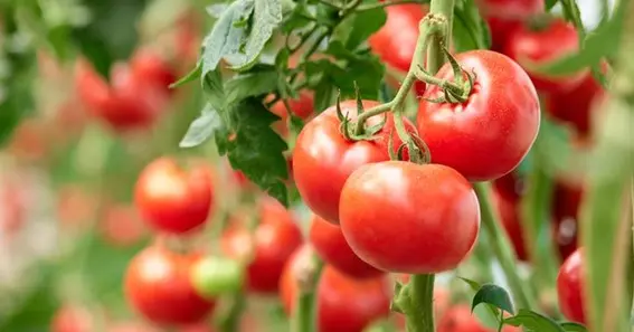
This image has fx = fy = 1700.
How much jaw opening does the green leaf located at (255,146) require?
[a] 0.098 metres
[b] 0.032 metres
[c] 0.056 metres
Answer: [b]
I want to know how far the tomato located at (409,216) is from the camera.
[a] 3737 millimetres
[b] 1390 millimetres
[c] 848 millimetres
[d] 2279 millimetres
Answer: [c]
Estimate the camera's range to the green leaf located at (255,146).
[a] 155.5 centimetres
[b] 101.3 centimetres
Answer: [b]
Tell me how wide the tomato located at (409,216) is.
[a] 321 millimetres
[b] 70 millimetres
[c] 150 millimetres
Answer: [b]
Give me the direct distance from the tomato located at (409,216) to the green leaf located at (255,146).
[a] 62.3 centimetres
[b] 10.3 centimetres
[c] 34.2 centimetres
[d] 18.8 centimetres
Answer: [d]
